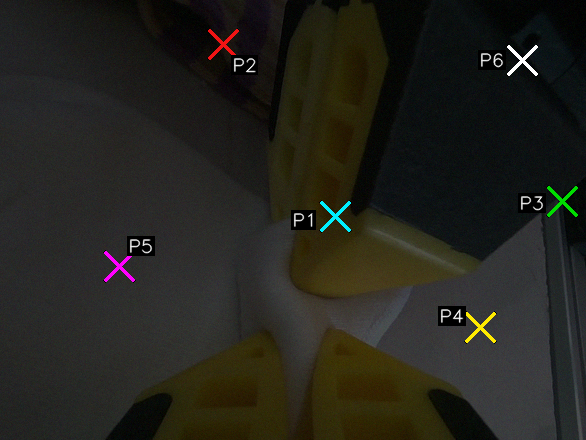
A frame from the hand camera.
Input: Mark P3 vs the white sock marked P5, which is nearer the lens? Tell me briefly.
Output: The white sock marked P5, it seems.
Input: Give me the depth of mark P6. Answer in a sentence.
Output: I'd estimate 5.3 centimeters.
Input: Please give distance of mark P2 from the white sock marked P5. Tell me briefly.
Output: Somewhere around 7.8 centimeters.
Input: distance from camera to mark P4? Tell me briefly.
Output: Roughly 17.7 centimeters from the viewpoint.
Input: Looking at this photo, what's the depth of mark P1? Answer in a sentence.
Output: The depth is 6.9 centimeters.
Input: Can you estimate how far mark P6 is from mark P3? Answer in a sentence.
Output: The distance is about 31.5 centimeters.
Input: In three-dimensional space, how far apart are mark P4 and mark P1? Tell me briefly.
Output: Around 14.8 centimeters.
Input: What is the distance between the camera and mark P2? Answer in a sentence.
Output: It's 11.9 centimeters away.
